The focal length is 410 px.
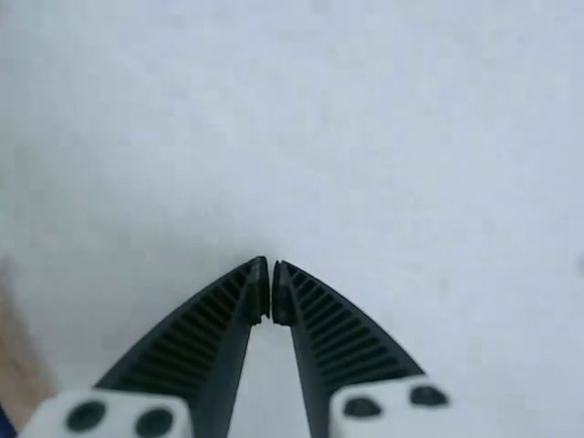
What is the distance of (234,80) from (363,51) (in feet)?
0.12

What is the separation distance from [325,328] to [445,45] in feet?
0.27

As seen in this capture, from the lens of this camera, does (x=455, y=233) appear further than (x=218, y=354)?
Yes

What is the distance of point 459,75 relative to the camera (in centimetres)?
11.7

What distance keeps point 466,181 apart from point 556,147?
28 millimetres

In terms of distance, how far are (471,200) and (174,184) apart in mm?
89

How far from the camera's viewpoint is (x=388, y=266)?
13.1 centimetres

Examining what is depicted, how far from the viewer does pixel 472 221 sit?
5.11 inches

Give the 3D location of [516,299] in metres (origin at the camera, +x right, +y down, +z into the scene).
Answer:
(0.072, 0.027, 0.138)

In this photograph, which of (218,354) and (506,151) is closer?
(218,354)

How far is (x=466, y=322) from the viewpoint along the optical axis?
139mm

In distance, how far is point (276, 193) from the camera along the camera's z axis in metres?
0.12

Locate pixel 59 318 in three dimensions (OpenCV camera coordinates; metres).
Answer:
(-0.072, 0.030, 0.122)

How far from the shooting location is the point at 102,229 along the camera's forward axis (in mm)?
117

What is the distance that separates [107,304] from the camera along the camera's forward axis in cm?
12.3

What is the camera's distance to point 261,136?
4.56 inches

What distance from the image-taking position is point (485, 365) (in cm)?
14.2

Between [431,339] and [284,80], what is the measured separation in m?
0.10

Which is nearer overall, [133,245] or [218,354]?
[218,354]

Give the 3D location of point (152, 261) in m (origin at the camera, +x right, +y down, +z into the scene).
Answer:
(-0.044, 0.012, 0.121)

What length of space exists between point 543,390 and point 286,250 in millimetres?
106
